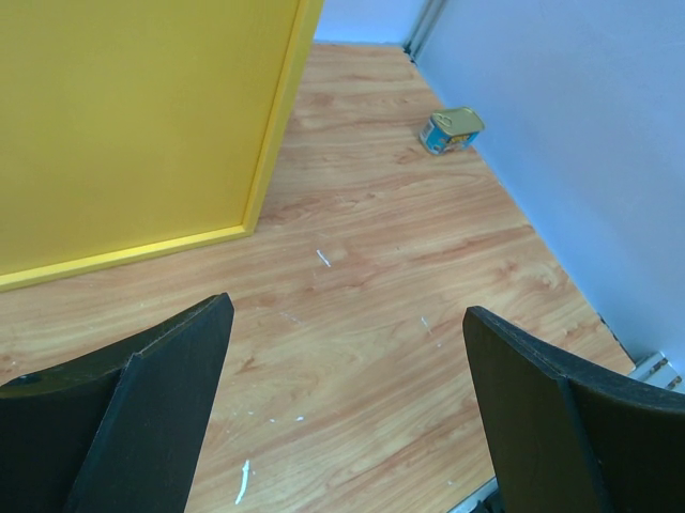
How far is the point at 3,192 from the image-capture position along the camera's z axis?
11.27 inches

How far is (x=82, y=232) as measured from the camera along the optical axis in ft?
1.172

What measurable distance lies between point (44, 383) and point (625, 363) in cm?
69.7

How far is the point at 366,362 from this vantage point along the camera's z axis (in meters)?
0.450

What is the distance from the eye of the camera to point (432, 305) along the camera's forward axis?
1.719ft

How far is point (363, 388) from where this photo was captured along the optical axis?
43.4 cm

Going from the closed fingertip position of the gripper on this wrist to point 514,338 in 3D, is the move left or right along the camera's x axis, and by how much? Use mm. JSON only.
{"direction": "right", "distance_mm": 44}

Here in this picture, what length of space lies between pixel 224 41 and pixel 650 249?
2.088 feet

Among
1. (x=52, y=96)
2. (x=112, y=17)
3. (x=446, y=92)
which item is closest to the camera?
(x=112, y=17)

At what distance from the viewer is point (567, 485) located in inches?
3.10

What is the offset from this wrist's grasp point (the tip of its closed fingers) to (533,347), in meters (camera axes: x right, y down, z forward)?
(0.046, 0.003, -0.047)

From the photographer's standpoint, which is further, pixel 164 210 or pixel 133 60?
pixel 164 210

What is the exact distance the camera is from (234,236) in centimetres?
46.7

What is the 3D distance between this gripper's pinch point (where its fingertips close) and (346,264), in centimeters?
36.0

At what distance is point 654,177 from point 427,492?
524mm

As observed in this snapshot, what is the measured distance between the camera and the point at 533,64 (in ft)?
2.254

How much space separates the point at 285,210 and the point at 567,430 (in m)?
0.467

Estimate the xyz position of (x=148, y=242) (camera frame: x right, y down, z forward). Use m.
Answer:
(-0.200, -0.018, 0.414)

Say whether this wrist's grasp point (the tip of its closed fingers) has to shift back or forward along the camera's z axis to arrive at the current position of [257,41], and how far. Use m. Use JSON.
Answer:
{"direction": "forward", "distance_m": 0.130}

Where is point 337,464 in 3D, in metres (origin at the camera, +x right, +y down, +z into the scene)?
(-0.011, 0.190, 0.386)

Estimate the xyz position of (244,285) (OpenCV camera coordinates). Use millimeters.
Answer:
(-112, 27, 447)

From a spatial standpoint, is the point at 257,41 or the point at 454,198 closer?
the point at 257,41

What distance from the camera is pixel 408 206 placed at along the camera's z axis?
1.972 feet

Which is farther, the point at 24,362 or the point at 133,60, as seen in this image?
the point at 24,362

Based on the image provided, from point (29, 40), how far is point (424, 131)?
0.560 m

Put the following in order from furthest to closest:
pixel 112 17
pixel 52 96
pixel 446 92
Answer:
pixel 446 92 → pixel 52 96 → pixel 112 17

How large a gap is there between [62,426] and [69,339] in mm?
364
